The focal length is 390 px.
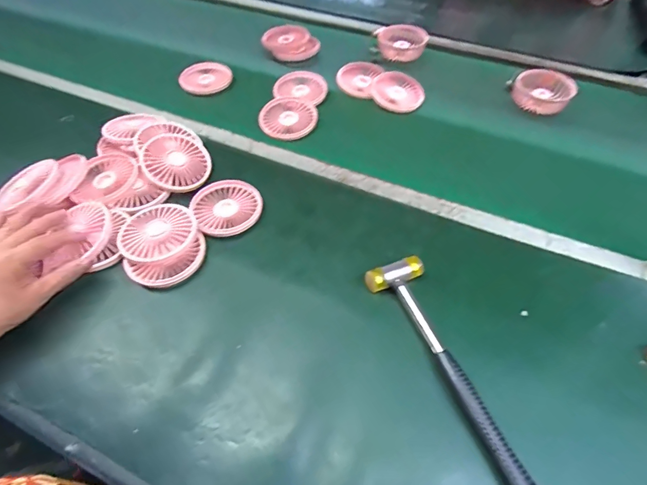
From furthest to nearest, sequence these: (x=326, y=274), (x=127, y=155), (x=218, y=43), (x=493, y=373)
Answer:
(x=218, y=43) → (x=127, y=155) → (x=326, y=274) → (x=493, y=373)

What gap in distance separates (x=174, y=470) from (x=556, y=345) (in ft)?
1.251

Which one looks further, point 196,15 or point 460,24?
point 460,24

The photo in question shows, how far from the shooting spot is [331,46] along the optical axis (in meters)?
0.772

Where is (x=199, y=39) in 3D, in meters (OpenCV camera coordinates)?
(-0.269, -0.439, 0.854)

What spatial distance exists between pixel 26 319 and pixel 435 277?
427 millimetres

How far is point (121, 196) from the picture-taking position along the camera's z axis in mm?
495

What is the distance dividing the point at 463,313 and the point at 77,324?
0.407 m

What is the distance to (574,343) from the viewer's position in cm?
40.3

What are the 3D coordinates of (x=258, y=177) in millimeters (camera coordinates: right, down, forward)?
(-90, -90, 545)

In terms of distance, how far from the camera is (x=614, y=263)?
1.515 ft

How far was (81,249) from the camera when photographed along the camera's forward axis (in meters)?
0.424

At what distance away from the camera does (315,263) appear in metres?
0.457

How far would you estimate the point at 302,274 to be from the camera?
1.475 ft

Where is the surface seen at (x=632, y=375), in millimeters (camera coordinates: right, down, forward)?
(299, 129, 381)

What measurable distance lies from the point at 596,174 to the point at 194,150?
65.9cm

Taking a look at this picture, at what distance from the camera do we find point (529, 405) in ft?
1.235

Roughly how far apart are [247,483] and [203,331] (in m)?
0.146

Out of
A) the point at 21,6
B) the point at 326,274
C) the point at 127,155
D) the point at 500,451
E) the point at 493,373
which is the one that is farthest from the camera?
the point at 21,6

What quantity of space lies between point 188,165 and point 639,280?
0.560 meters

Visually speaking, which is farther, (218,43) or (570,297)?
(218,43)

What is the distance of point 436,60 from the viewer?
30.22 inches

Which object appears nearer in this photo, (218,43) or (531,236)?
(531,236)
